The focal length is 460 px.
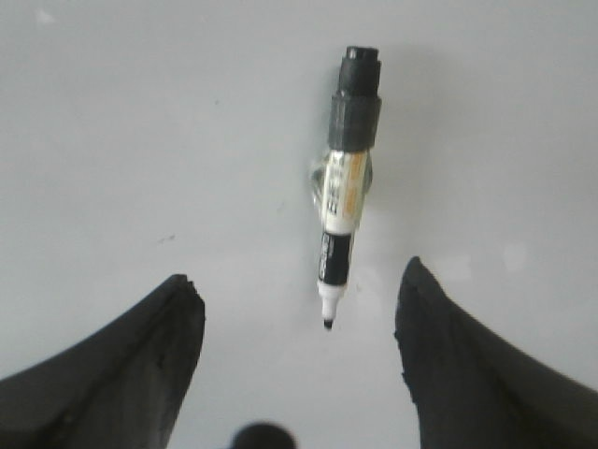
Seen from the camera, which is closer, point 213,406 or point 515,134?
point 515,134

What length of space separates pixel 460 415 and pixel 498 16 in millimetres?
166

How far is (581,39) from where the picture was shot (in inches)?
7.76

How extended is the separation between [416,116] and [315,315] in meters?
0.121

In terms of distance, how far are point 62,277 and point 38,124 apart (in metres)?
0.081

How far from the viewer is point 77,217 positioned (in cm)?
22.3

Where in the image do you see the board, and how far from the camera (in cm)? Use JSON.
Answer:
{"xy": [141, 139], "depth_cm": 20.7}

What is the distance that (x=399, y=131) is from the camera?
21.2cm

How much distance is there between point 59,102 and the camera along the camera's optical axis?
0.198 meters

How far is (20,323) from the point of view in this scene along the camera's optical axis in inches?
9.83

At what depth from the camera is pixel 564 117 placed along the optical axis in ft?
0.697

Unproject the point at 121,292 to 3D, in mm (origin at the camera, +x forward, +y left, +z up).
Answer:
(244, 94, -47)

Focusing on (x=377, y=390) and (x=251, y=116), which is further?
(x=377, y=390)

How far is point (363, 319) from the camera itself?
260 mm

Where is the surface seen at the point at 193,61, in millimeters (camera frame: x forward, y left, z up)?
(193, 44, 60)

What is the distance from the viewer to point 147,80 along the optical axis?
19.6 centimetres

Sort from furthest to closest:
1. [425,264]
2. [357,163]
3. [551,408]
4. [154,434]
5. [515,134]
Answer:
[425,264] → [515,134] → [357,163] → [154,434] → [551,408]

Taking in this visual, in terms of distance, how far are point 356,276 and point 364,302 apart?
1.9 cm
